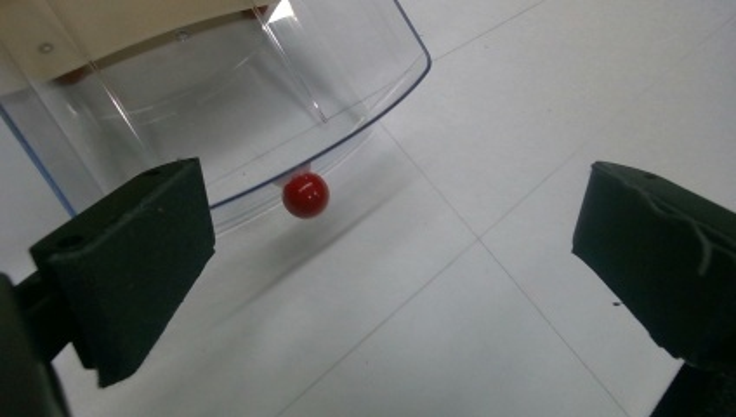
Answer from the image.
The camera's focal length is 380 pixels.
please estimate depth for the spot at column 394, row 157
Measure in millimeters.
I'd say 189 millimeters.
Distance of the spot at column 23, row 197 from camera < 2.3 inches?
no
